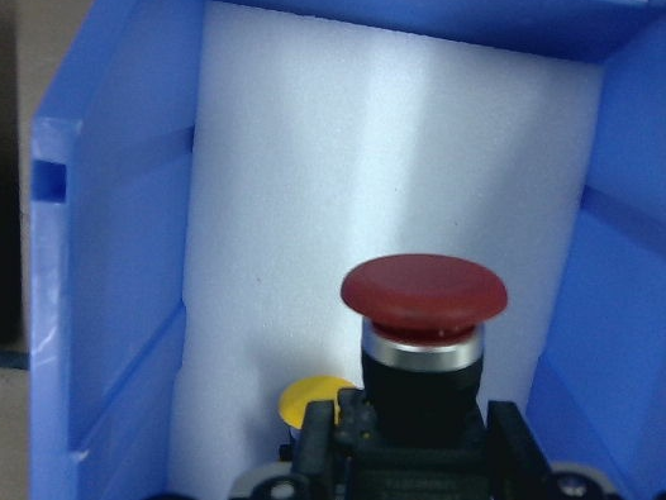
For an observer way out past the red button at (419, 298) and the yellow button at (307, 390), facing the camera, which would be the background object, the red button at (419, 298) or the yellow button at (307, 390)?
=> the red button
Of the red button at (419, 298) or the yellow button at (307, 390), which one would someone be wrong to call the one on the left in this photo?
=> the red button
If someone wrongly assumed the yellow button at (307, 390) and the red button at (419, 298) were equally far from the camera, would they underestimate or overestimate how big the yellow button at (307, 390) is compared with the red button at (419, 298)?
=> underestimate
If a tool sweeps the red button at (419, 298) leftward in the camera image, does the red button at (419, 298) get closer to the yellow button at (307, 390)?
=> yes
